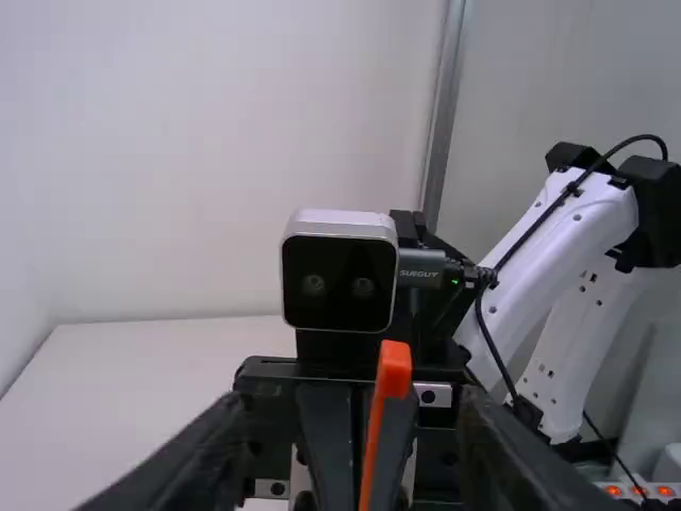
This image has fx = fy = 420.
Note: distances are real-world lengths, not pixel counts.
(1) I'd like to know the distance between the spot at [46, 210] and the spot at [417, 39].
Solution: Approximately 78.2 cm.
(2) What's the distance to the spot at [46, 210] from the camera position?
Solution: Approximately 77.9 cm.
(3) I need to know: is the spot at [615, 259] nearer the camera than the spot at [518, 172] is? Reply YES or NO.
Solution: YES.
